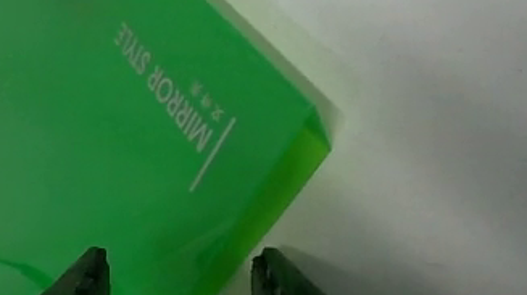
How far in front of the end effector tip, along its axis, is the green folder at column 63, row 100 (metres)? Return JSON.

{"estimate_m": 0.08}

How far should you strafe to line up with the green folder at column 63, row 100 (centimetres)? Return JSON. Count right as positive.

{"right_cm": -4}

